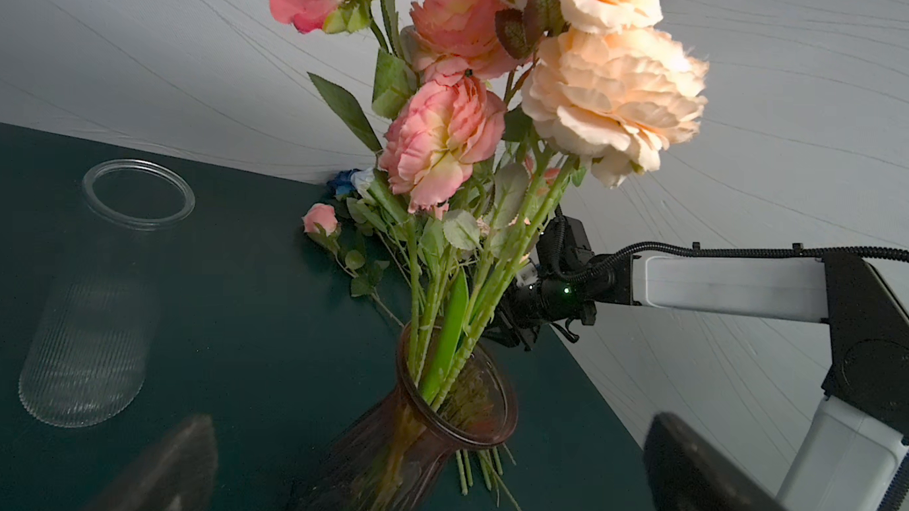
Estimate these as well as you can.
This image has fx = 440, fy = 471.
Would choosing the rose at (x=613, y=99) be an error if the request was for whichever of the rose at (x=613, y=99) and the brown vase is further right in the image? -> no
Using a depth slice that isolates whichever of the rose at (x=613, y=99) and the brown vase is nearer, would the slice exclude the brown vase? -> yes
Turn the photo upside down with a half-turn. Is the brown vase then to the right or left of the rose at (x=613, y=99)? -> right
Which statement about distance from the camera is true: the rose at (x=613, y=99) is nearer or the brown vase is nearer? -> the rose is nearer
